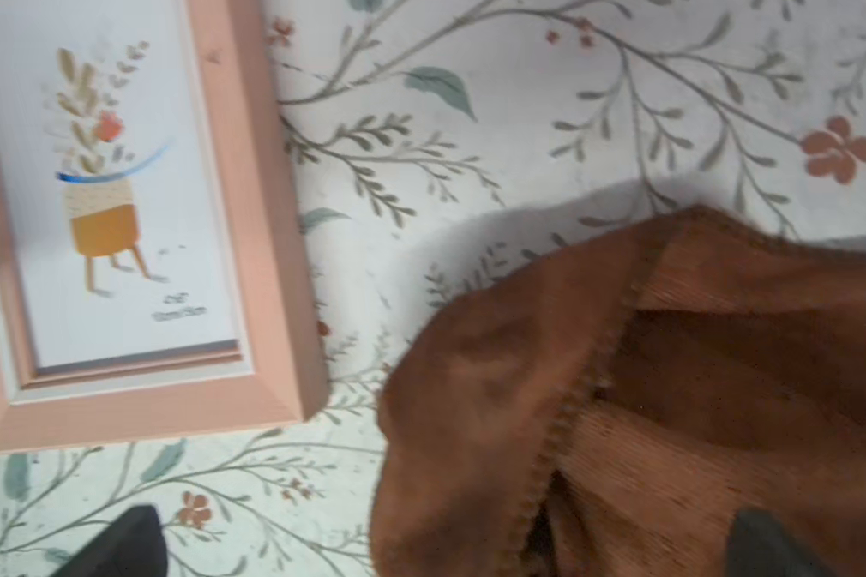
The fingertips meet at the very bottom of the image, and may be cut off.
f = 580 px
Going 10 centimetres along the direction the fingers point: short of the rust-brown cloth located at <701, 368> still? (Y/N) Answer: N
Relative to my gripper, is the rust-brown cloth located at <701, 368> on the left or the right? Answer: right
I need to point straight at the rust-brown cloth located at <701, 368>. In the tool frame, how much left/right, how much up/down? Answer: right 7.3 centimetres, down 2.2 centimetres
